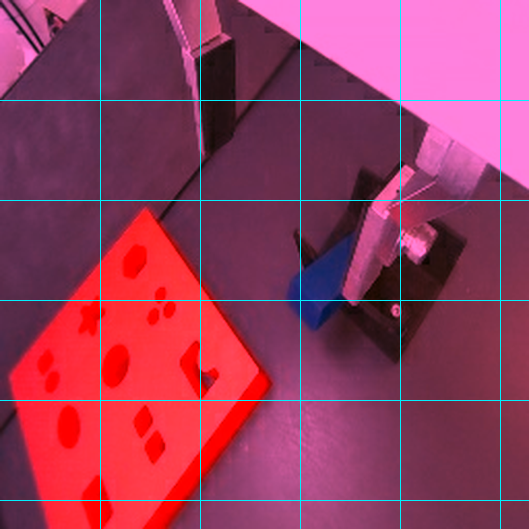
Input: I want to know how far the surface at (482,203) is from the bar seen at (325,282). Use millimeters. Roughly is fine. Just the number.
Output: 211
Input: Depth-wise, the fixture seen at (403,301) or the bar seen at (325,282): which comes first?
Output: bar
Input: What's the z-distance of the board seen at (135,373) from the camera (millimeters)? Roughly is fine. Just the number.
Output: 344
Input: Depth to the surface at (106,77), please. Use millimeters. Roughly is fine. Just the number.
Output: 422
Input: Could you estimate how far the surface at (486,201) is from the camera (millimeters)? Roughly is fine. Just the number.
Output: 342
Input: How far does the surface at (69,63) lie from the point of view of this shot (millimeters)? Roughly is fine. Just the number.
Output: 408
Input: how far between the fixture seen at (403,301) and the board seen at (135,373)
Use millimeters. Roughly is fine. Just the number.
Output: 286
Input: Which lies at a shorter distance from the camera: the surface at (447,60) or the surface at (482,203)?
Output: surface at (447,60)
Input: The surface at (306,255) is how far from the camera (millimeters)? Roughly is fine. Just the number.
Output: 324
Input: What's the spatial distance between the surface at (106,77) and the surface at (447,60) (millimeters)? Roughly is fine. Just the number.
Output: 458
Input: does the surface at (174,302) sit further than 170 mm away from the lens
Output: Yes
